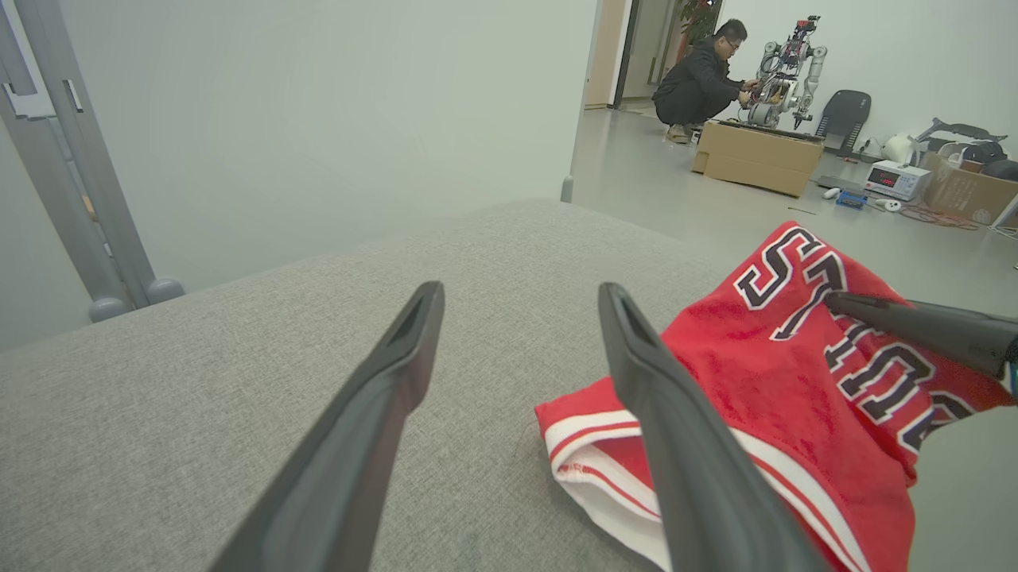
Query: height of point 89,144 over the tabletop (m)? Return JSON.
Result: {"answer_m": 0.060}
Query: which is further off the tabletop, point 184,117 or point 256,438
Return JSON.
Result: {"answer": "point 184,117"}
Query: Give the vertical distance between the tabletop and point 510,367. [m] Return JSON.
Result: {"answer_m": 0.000}
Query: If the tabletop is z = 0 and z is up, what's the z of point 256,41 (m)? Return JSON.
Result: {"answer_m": 0.177}
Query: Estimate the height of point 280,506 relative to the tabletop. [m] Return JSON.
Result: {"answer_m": 0.123}
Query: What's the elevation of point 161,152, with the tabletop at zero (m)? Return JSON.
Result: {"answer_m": 0.042}
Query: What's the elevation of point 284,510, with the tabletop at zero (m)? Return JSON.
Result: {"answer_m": 0.122}
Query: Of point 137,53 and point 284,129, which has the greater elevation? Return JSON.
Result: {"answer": "point 137,53"}
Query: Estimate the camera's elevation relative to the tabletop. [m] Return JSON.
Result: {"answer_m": 0.179}
